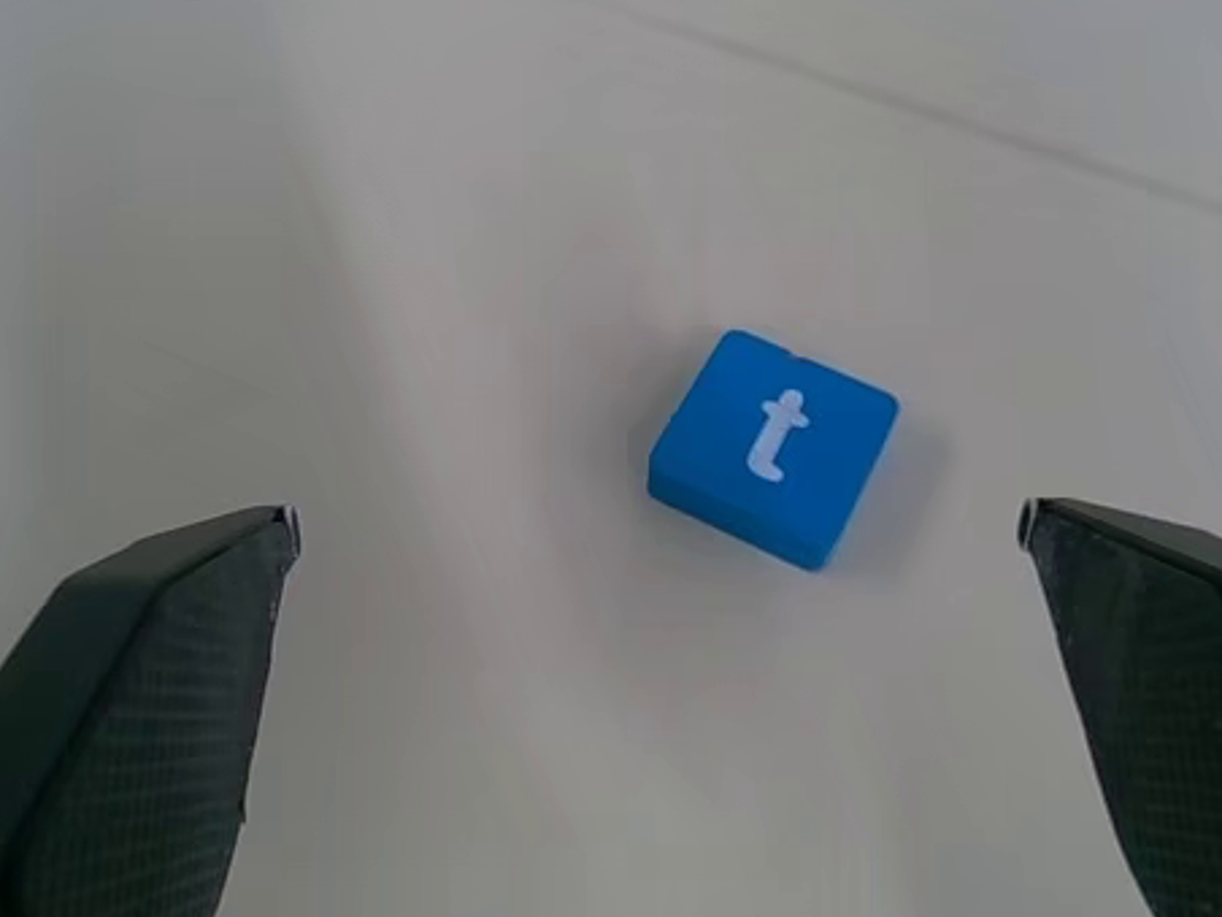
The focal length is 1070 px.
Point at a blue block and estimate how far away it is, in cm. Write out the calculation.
Position in the image: (769, 453)
Edge pixels: (681, 402), (862, 488)
Size in the image = sqrt((862 - 681)**2 + (488 - 402)**2) = 200 px
Actual size ~ 3.3 cm
Distance from the camera = focal length * actual size / size in the image = 1070 * 3.3 / 200 = 17.7 cm
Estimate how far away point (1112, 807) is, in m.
0.089
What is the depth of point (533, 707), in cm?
16.1
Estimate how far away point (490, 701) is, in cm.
16.1
